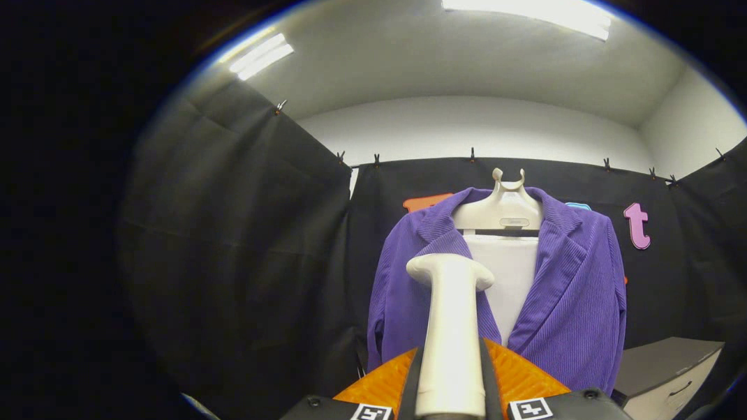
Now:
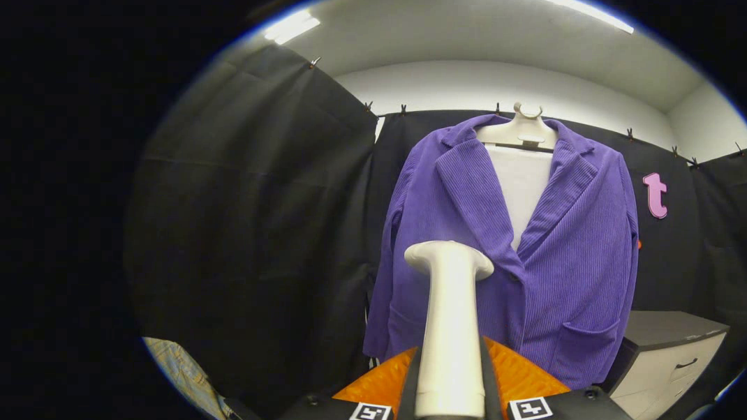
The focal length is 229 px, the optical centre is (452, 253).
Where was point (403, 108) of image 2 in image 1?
[377, 158]
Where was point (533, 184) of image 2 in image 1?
[519, 282]
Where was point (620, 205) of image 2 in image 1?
[609, 284]
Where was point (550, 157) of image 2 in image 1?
[535, 243]
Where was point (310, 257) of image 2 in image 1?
[296, 326]
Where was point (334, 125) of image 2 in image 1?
[307, 183]
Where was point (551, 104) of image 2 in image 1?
[526, 141]
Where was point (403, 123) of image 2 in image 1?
[377, 176]
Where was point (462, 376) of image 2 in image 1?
on the gripper
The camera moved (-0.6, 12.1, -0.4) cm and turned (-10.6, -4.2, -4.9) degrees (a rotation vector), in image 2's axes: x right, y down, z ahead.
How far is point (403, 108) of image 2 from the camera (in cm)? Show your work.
Match in image 1: (377, 158)
Lens distortion: too large to triangulate
Depth by eye ≈ 113.8 cm
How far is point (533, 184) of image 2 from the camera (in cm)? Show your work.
Match in image 1: (519, 282)
Lens distortion: too large to triangulate
Depth by eye ≈ 33.5 cm
